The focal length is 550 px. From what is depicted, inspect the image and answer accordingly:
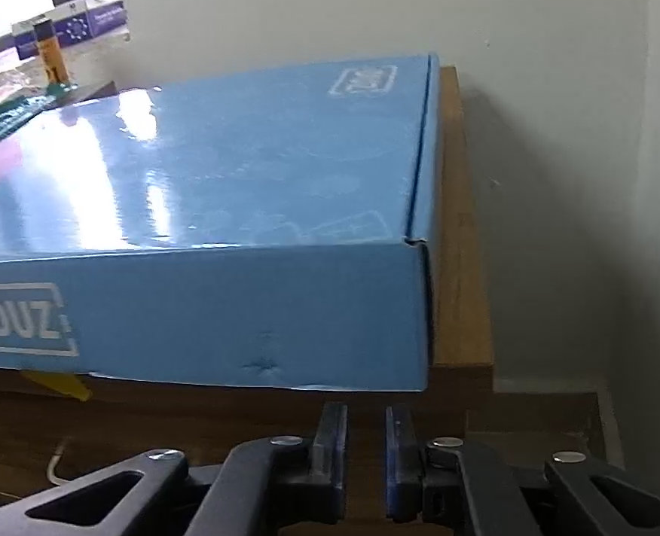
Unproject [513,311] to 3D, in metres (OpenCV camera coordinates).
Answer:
(0.246, 0.058, 0.726)

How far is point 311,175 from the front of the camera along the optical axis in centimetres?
22.3

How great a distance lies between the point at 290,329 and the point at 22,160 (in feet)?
0.81

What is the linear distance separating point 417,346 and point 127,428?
0.17 meters

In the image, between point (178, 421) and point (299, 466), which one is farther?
point (178, 421)

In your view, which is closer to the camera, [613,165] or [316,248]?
[316,248]

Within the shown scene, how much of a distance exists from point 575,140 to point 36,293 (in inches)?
22.09

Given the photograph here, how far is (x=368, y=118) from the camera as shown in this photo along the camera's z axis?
0.886 feet

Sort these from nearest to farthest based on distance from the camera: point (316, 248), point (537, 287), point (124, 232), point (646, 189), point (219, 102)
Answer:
1. point (316, 248)
2. point (124, 232)
3. point (219, 102)
4. point (646, 189)
5. point (537, 287)

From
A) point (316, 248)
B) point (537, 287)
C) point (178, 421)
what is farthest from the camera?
point (537, 287)

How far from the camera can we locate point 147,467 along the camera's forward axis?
83 mm

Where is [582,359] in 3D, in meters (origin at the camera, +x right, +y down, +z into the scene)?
(0.364, 0.132, 0.747)

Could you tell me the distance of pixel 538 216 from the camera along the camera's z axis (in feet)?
2.10

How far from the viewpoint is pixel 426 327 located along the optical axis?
186 millimetres

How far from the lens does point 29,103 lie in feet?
1.84

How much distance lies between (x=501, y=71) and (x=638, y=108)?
0.533 ft

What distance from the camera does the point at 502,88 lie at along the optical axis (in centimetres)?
56.6

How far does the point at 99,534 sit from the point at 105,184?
8.67 inches

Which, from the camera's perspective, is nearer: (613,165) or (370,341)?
(370,341)

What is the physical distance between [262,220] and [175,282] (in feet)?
0.13

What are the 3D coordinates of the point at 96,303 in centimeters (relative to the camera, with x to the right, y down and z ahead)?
(-9.3, 1.4, 20.9)

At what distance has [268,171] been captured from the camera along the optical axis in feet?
0.76

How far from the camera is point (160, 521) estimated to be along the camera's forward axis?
0.07m
